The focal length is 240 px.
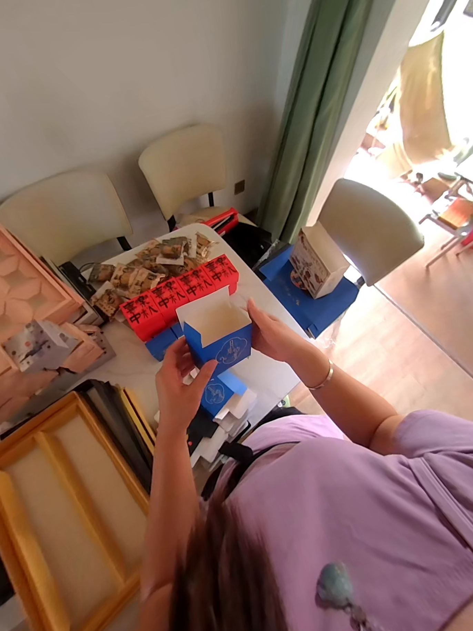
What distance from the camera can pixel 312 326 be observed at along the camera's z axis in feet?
3.689

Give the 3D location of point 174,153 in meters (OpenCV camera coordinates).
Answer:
(-0.289, -0.763, 1.134)

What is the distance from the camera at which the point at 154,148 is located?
1073mm

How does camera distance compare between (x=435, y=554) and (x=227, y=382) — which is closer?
(x=435, y=554)

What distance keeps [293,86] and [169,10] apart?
59.7 centimetres

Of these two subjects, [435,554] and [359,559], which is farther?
[359,559]

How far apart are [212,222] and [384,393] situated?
4.636 ft

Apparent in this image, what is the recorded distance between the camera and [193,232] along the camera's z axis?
3.088 feet

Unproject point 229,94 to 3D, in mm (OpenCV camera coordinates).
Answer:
(-36, -1182, 1290)

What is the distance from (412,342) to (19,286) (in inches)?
76.65

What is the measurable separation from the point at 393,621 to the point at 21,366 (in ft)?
2.236

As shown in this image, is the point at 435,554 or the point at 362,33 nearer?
the point at 435,554

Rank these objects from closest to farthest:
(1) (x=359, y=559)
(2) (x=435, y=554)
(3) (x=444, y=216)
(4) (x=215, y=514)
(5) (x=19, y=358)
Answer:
(2) (x=435, y=554), (1) (x=359, y=559), (4) (x=215, y=514), (5) (x=19, y=358), (3) (x=444, y=216)

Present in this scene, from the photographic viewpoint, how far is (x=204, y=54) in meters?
1.140

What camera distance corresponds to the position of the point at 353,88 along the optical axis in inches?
39.37

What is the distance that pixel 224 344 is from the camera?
1.205 ft

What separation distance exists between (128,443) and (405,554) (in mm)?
584

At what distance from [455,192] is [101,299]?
265.9 cm

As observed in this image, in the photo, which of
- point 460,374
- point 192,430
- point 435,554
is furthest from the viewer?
point 460,374

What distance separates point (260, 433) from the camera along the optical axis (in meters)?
0.533

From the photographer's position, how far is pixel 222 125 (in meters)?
1.422

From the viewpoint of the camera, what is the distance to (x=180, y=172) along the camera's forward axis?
1.203 metres

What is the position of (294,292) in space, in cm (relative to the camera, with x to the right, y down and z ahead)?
(28.0, -11.1, 116.5)
